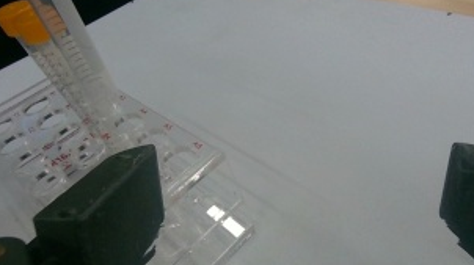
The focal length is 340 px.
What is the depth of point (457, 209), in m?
0.09
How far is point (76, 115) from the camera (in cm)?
20.0
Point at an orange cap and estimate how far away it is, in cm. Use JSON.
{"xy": [29, 27], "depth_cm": 17.5}
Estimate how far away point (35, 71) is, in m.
0.39
